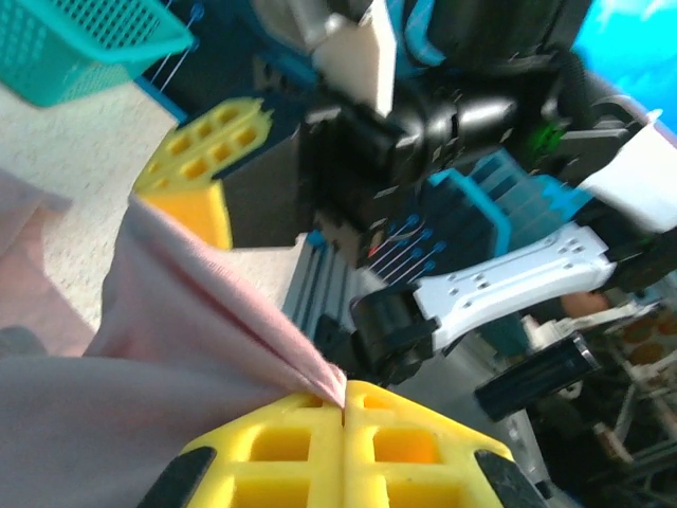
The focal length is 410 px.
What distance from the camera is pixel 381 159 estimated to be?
16.0 cm

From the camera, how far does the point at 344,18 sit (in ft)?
0.475

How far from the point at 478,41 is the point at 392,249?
56.4 cm

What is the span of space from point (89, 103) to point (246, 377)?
52.7cm

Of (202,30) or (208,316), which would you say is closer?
(208,316)

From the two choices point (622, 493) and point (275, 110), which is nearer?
point (275, 110)

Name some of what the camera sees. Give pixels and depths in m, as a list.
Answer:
- pink cloth (212, 318): 0.108 m

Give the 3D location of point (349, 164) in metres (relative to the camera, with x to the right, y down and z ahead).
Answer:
(0.005, -0.038, 0.176)

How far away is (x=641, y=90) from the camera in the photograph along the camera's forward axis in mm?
588

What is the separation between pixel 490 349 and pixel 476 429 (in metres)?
0.335

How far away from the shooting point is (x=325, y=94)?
6.87 inches

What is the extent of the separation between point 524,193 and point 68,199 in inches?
25.06

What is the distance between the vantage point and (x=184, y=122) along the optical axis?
179 mm

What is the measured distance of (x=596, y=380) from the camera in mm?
2807

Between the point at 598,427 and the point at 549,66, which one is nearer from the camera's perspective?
the point at 549,66

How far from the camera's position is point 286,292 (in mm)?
543

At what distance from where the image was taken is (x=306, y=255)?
0.643m

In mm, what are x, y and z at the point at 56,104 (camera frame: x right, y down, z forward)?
(-302, -160, 436)
